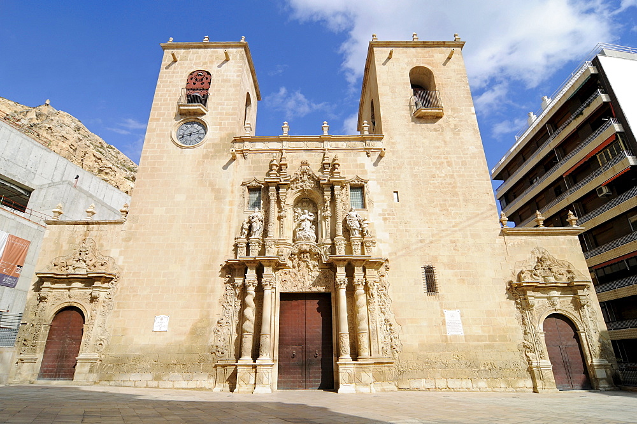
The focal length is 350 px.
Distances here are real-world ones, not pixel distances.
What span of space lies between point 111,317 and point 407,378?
12.1 metres

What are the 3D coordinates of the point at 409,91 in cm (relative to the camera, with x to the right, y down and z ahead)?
(496, -654, 1920)

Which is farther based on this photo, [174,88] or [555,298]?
[174,88]

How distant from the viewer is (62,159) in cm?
2595

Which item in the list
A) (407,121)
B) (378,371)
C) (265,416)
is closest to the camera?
(265,416)

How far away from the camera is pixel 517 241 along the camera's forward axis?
15.8 metres

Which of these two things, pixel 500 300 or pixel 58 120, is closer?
pixel 500 300

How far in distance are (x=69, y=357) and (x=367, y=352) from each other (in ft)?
38.2

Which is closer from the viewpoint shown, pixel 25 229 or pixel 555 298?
pixel 555 298

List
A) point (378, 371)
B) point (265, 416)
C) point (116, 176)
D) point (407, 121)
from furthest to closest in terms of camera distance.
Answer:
point (116, 176) > point (407, 121) > point (378, 371) > point (265, 416)

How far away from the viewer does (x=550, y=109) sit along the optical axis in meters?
30.9

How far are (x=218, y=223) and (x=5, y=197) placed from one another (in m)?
19.1

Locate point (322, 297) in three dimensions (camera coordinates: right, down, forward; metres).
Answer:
(0.15, 3.66, 15.17)

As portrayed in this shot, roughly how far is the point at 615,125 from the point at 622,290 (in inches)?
447

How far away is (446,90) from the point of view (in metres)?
19.3

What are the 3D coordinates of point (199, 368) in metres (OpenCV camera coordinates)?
(-4.60, 6.07, 13.70)

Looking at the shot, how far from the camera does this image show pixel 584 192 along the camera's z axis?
2712 centimetres

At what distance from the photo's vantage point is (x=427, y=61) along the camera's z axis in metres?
20.0

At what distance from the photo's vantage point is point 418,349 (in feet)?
45.7

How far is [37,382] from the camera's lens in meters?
13.3

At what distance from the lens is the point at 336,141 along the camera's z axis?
58.5 feet

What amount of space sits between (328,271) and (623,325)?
23.5 m

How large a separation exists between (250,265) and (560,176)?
27.8 metres
